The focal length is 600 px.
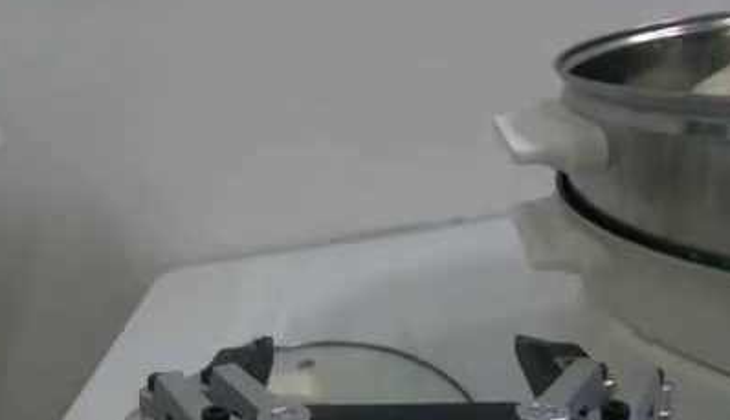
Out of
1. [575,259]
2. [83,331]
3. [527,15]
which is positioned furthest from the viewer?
[83,331]

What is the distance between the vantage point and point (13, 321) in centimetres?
74.9

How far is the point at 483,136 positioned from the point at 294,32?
0.778ft

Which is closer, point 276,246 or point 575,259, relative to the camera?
point 575,259

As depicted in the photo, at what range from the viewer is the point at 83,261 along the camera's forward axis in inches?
28.46

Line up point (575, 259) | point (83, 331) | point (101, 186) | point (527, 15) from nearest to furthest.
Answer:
point (575, 259) < point (527, 15) < point (101, 186) < point (83, 331)

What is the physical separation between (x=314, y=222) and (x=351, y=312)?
0.580 feet

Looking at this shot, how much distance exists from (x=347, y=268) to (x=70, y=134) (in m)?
0.343

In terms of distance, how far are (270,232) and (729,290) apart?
534 mm

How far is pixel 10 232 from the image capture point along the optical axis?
2.321ft

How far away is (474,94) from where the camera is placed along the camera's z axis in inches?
26.05

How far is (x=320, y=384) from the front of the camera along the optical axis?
1.494ft

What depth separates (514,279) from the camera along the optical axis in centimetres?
56.9

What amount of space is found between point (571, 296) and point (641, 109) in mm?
297

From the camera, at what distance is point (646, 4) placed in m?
0.631

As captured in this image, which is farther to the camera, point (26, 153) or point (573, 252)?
point (26, 153)

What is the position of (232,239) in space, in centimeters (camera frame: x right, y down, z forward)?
(-15.8, 3.5, 71.6)

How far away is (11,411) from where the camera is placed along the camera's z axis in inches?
31.36

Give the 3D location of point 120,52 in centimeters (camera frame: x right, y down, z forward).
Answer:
(-26.1, -16.8, 63.8)

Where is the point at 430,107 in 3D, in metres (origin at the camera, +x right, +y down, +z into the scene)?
(0.072, -0.113, 0.666)

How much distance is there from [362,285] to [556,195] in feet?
0.936

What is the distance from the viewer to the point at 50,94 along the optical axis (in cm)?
65.2

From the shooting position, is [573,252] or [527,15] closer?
[573,252]
